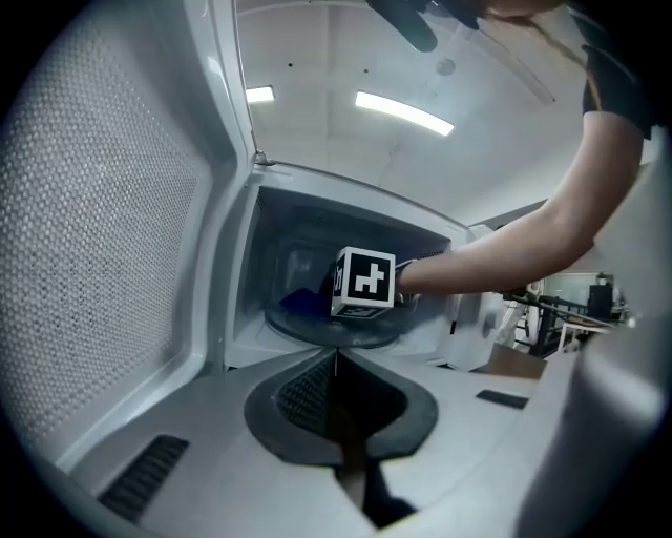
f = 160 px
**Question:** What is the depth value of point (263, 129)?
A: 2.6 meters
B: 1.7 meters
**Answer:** A

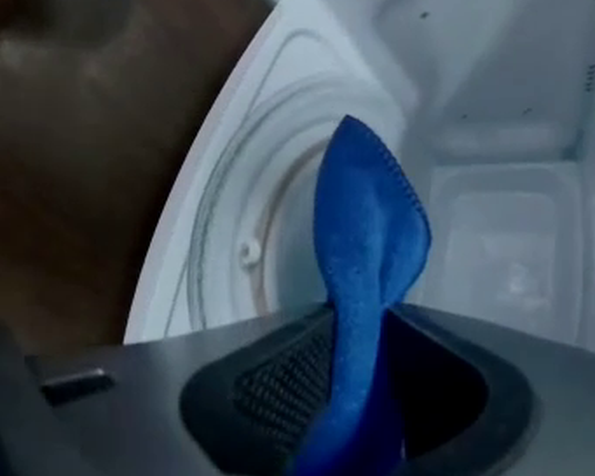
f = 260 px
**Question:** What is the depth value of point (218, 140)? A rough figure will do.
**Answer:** 0.1 meters

